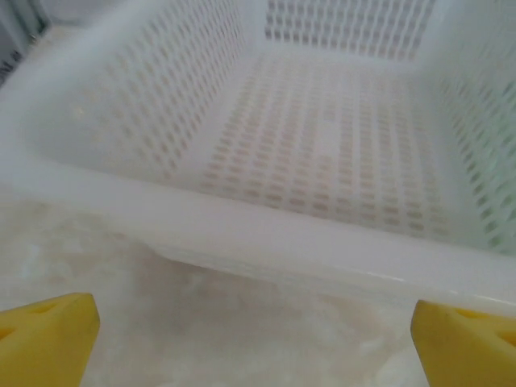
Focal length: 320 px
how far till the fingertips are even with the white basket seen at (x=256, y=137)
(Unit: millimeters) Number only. 205
